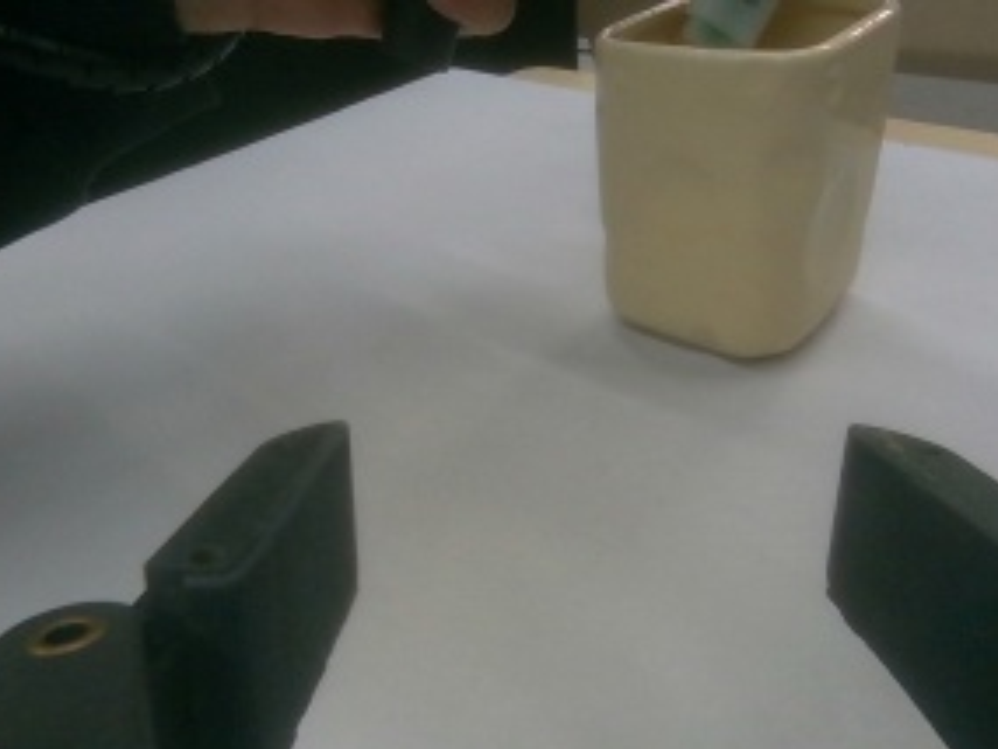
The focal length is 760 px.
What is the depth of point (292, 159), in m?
0.520
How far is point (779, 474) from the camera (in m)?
0.243
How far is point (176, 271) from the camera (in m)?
0.404
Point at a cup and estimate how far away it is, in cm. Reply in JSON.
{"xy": [740, 131], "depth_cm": 23.2}
